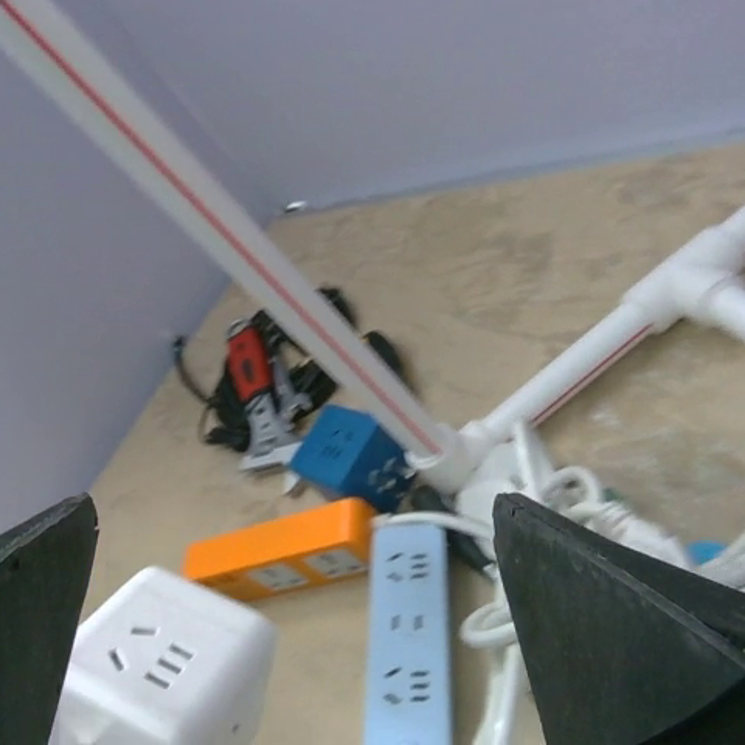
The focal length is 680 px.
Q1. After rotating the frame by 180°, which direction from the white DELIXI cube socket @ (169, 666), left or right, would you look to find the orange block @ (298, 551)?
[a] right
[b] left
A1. [b]

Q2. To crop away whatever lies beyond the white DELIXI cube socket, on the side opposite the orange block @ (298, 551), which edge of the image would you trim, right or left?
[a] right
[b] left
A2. [b]

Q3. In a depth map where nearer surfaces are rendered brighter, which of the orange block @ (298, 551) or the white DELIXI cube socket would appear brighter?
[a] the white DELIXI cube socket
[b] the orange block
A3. [a]

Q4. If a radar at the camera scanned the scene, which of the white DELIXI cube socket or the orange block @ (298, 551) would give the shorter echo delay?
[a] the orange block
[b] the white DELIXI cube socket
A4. [b]

